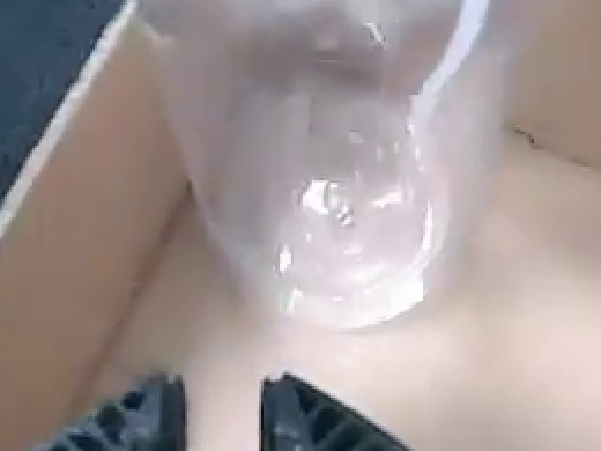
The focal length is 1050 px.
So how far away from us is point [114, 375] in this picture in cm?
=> Roughly 16.9 centimeters
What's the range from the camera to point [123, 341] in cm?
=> Roughly 17.1 centimeters
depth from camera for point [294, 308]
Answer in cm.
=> Roughly 16.8 centimeters
